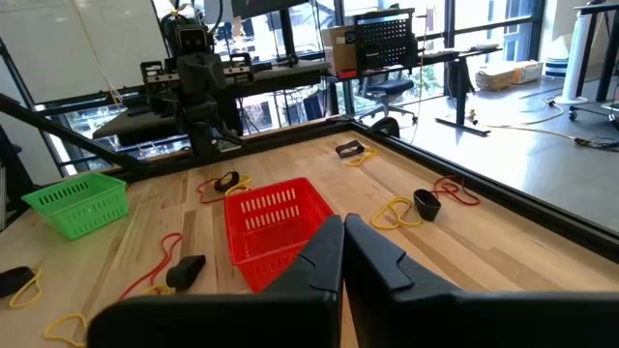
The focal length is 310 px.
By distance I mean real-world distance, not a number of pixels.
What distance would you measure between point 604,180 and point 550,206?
7.432ft

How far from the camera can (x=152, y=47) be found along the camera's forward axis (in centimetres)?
298.9

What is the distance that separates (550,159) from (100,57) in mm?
3937

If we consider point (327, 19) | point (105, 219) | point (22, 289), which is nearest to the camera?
point (22, 289)

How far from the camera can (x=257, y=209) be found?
42.5 cm

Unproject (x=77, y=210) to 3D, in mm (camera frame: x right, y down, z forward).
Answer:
(-362, 52, 472)

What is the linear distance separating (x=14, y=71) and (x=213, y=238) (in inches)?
138.63

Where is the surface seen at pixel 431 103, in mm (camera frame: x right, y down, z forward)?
(1459, -910, 3959)

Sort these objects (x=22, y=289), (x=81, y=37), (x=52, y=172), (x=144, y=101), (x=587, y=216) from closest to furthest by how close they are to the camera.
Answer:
(x=22, y=289) → (x=144, y=101) → (x=587, y=216) → (x=81, y=37) → (x=52, y=172)

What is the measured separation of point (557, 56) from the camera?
14.937 ft

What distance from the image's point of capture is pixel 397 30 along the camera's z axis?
7.927 feet

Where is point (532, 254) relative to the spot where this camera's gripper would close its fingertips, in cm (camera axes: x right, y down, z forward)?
(21.0, 6.2, 20.8)

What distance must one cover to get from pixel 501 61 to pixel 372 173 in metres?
5.237

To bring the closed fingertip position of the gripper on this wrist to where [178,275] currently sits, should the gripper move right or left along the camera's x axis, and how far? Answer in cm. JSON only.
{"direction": "left", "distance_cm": 15.9}

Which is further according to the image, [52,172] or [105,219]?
[52,172]

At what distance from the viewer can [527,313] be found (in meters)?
0.034

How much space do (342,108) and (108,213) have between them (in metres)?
3.281

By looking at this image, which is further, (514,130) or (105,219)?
(514,130)

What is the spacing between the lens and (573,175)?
6.897ft

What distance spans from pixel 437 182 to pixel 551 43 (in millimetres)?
5624

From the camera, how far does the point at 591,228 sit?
12.60 inches

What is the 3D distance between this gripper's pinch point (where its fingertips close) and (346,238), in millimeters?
24

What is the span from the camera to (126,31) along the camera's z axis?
9.446ft

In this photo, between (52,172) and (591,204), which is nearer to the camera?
(591,204)

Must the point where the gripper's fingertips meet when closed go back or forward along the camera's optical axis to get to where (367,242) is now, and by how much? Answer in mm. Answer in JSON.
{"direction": "back", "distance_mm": 29}

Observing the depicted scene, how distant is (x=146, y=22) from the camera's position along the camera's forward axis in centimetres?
290.5

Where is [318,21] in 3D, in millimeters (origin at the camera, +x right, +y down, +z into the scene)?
(27, -1760, 3570)
